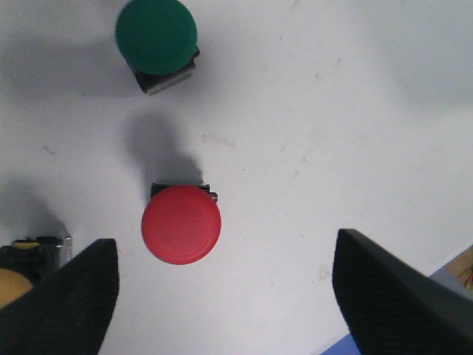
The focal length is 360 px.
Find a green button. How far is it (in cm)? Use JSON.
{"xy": [157, 29], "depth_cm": 17.7}
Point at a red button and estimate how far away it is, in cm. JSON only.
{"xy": [181, 223], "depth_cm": 17.3}
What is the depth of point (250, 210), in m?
0.262
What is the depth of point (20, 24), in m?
0.238
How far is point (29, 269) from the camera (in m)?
0.194
